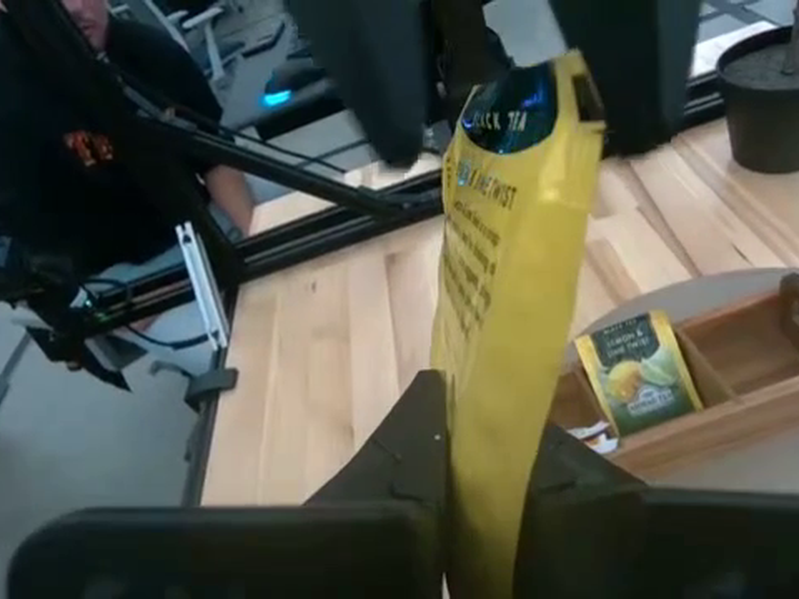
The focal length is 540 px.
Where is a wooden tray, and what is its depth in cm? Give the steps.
Location: (779, 350)
Edge pixels: (711, 311), (757, 440)
Apparent size = sqrt((757 - 711)^2 + (440 - 311)^2) = 137 px
Real size: about 9.0 cm
Depth = focal length * real size / apparent size = 540 * 9.0 / 137 = 35.5 cm
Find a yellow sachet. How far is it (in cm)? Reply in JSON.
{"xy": [495, 240], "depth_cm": 6.6}
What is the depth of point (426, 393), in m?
0.092
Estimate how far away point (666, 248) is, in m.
0.502
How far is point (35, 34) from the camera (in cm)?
48.2
